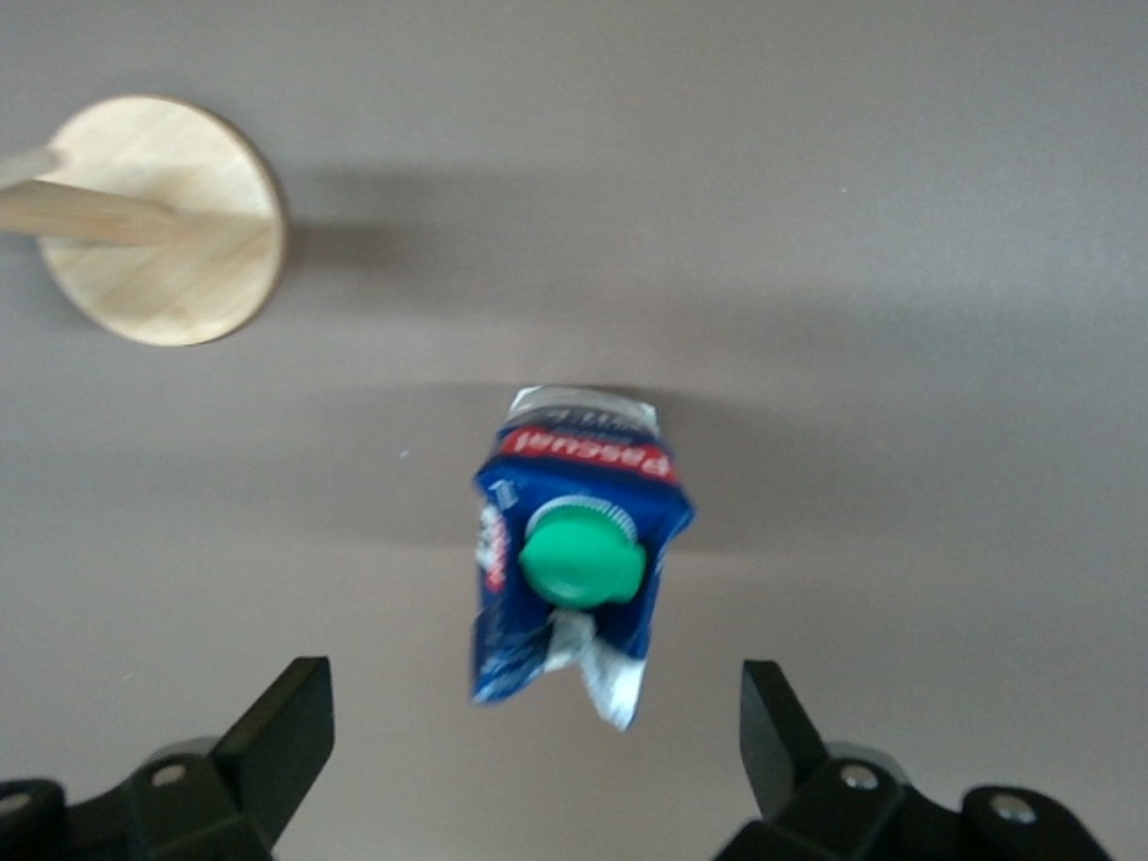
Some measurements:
narrower than 3 in, the round green cap?
Yes
